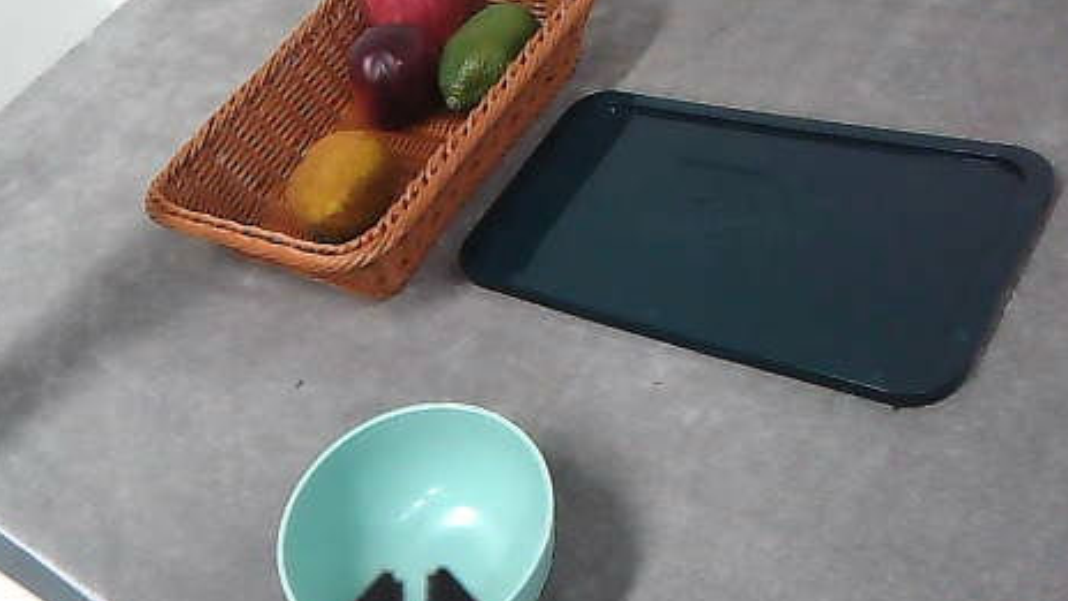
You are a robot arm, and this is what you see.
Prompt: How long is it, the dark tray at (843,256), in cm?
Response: I'd put the dark tray at (843,256) at 26.8 centimeters.

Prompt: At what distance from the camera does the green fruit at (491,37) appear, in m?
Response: Close to 0.630 meters.

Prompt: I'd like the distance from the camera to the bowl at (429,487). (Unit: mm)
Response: The camera is 482 millimeters from the bowl at (429,487).

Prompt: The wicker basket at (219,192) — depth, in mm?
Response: Approximately 667 millimeters.

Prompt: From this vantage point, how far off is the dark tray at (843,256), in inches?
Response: Roughly 20.0 inches from the viewpoint.

